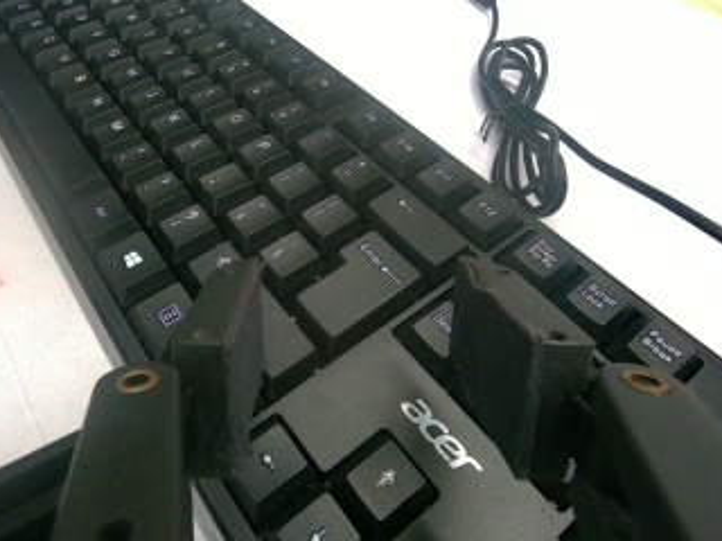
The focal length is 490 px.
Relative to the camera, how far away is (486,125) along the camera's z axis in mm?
220

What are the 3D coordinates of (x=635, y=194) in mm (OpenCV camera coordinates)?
(108, -30, 204)

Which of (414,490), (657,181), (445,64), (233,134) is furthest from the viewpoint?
(445,64)

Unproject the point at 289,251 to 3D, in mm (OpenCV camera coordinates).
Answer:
(-21, -6, 145)

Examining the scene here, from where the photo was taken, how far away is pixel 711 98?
0.830 feet

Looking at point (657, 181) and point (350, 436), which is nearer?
point (350, 436)

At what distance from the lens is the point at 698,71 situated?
0.268 meters

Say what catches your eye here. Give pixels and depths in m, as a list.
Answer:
- arrow keys (384, 479): 0.111 m

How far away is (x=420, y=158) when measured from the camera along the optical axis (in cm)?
17.3

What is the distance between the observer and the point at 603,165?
160mm

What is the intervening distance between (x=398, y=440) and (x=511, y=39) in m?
0.214

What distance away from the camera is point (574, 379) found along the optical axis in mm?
74

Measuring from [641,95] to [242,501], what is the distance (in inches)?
10.06

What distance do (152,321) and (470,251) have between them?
0.095 metres

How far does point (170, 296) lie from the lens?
134 millimetres

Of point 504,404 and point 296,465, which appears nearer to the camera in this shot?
point 504,404

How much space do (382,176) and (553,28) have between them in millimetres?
186

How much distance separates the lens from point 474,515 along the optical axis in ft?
0.367
